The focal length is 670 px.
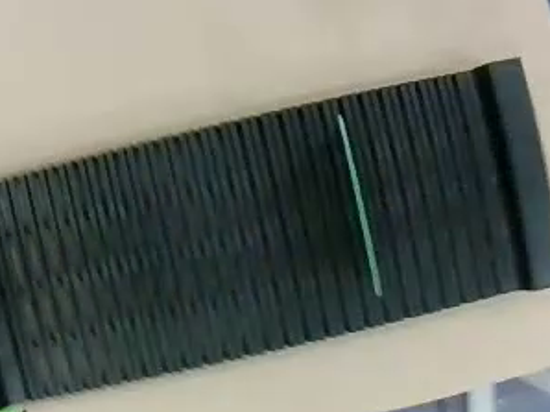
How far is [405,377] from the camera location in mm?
523

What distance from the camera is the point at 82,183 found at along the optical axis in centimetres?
48.2

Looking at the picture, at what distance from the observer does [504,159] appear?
0.500 metres

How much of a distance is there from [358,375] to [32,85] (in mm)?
354

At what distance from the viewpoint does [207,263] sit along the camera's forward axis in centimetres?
49.0

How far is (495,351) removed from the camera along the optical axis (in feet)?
1.746

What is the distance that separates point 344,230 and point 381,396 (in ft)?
0.467

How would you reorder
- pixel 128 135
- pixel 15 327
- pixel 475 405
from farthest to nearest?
1. pixel 475 405
2. pixel 128 135
3. pixel 15 327

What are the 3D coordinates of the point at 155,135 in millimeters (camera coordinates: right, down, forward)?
(-93, -56, 511)

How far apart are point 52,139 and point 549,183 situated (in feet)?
1.294

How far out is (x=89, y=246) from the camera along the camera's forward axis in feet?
1.580

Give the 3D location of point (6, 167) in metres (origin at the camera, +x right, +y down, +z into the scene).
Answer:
(-0.215, -0.033, 0.498)

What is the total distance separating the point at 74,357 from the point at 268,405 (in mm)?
159

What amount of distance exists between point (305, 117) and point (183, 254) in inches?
5.46

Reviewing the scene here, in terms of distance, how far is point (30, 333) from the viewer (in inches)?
18.68

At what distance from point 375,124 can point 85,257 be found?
9.61 inches

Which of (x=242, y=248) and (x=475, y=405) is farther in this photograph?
(x=475, y=405)

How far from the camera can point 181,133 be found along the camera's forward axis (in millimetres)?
490

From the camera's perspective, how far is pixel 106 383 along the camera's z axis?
1.578 ft

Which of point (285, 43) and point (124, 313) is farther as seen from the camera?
point (285, 43)

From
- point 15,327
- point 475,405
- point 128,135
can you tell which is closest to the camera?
point 15,327

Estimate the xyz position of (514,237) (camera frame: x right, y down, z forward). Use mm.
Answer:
(193, 23, 508)
